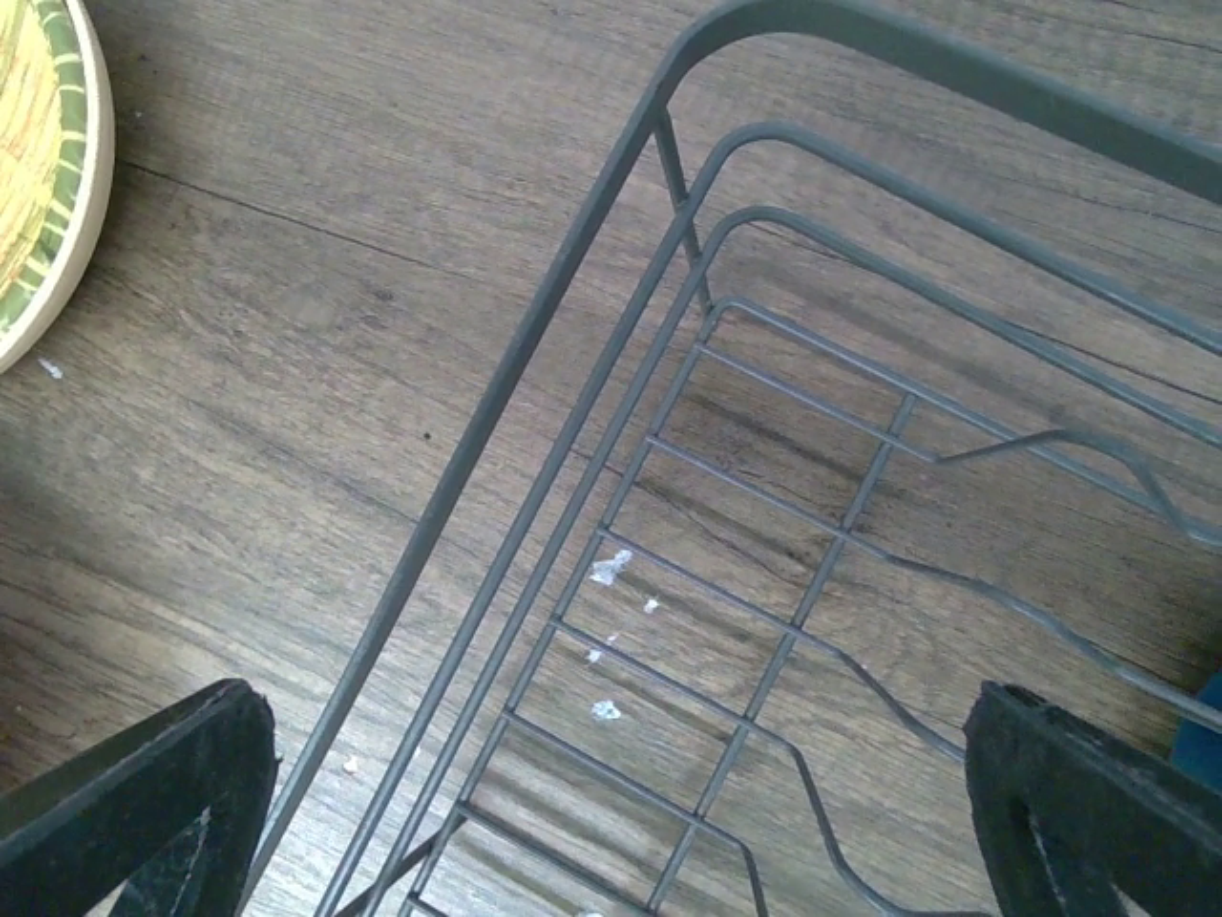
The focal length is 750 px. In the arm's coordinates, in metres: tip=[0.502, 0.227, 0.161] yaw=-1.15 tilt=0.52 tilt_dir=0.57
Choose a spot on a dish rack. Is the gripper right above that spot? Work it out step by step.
Dish rack: pixel (707, 316)
Spot straight below the gripper: (656, 603)
Gap right in the picture ~ 0.015 m
Gap up in the picture ~ 0.088 m
Picture right, in the arm's axes = (cos(yaw), sin(yaw)) = (cos(-1.15), sin(-1.15)) = (0.408, -0.913)
Picture up, in the arm's axes = (-sin(yaw), cos(yaw)) = (0.913, 0.408)
Move = gap right * picture right + gap up * picture up = 0.015 * (0.408, -0.913) + 0.088 * (0.913, 0.408) = (0.086, 0.022) m
New position = tip + move = (0.502, 0.227) + (0.086, 0.022) = (0.588, 0.249) m
Length of the move = sqrt(0.086**2 + 0.022**2) = 0.089 m
Lined up (within 0.02 m)? 0.089 >= 0.02, so no
